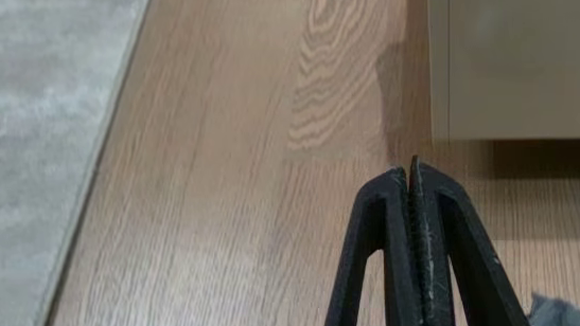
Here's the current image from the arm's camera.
- Let me know the depth of the floor near 225,278.
- 843mm
- Tell me how far into the scene the spot at pixel 221,205 sits, measured from the camera.
- 905mm
- Please tell me the depth of the spot at pixel 269,213 as seen from the camera.
- 883mm
